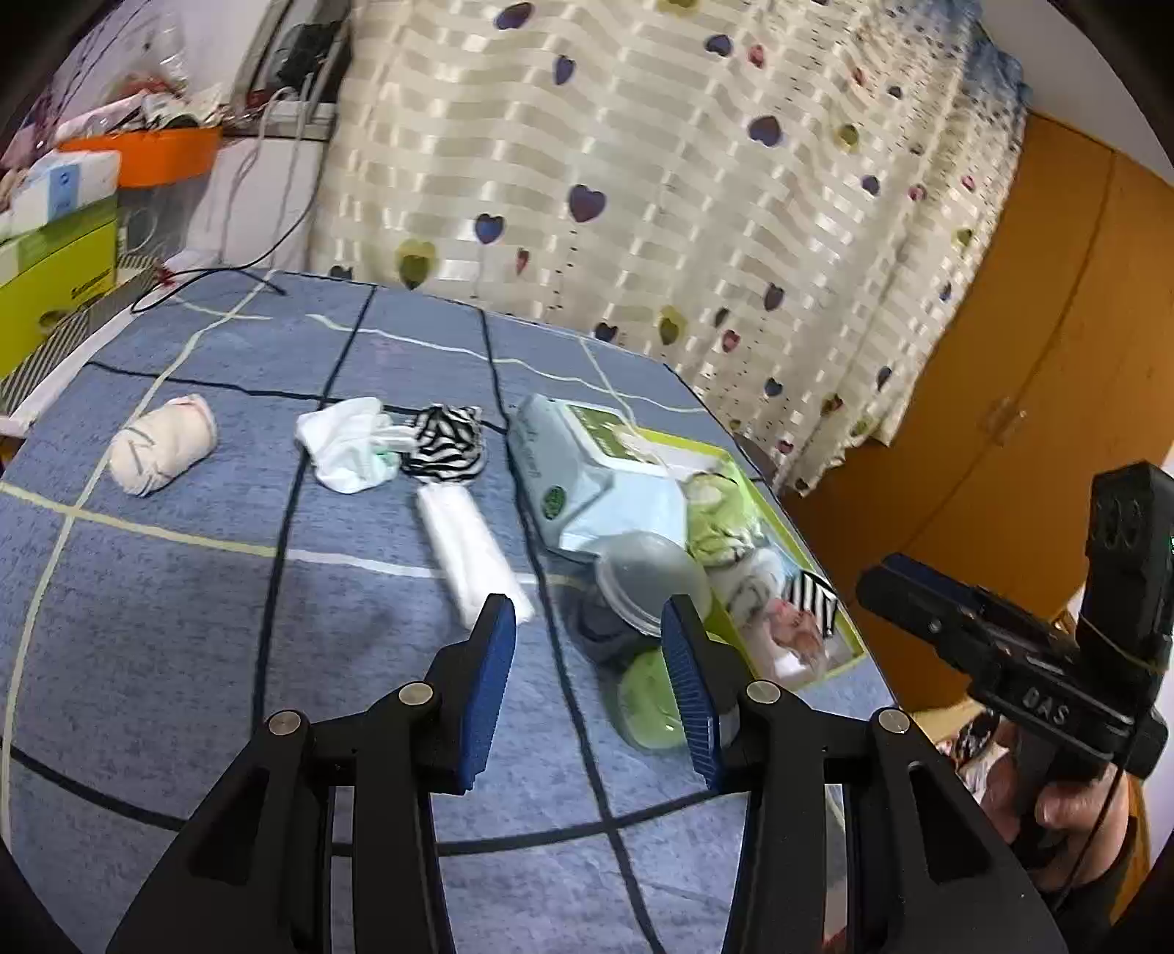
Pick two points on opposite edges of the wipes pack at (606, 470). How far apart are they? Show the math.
True size ≈ 10.6 cm
Edge pixels: (522, 481), (663, 463)
Size in pixels = sqrt((663 - 522)^2 + (481 - 463)^2) = 142 px
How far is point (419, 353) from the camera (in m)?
0.45
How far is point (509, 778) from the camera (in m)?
0.18
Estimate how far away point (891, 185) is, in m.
0.62
